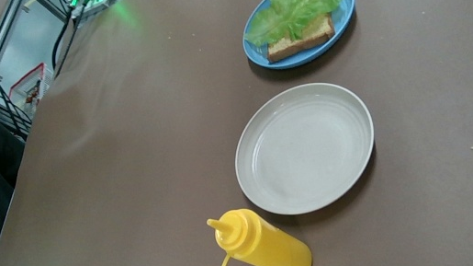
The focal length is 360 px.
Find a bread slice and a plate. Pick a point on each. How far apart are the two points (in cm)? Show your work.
Bread slice: at (319, 30), depth ≈ 55.5 cm
Plate: at (305, 145), depth ≈ 50.0 cm
Gap in the image plane ≈ 18.7 cm
Depth gap = 55.5 − 50.0 = 5.5 cm
Total distance = √(gap in the image plane² + depth gap²) = √(18.7² + 5.5²) = 19.5 cm
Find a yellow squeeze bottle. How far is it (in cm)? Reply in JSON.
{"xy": [252, 241], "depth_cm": 30.9}
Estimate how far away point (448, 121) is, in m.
0.420
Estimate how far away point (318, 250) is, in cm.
43.2
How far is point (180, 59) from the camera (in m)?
0.749
